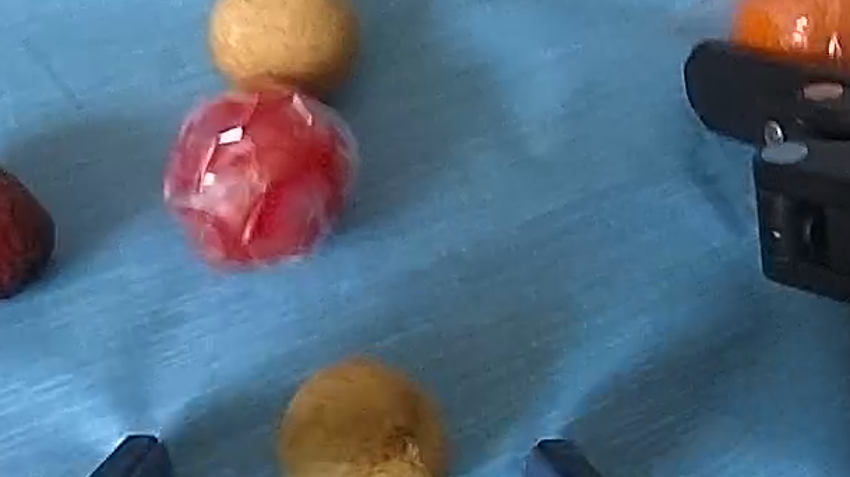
1. If a hook dragged the red sweet-like ball at pixel (257,187) horizontally until it lined up with the picture's centre, would it move left or right?
right
2. If the left and right halves of the photo were swapped, would the red sweet-like ball at pixel (257,187) end up in the right half?
yes
